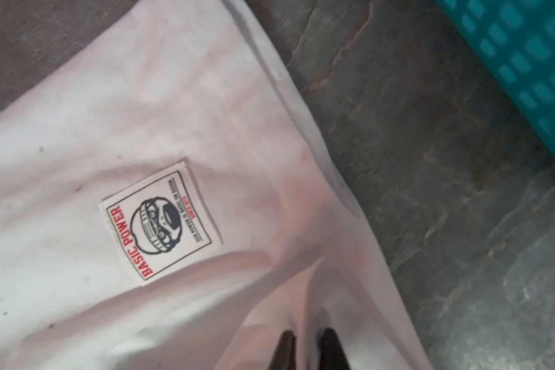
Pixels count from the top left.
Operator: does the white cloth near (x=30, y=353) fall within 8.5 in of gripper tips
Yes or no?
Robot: yes
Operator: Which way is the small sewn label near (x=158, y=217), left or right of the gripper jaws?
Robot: left
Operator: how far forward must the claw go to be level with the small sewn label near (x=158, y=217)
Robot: 46 mm
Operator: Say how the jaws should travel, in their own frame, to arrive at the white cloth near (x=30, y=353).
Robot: left: 118 mm, down: 38 mm, forward: 26 mm
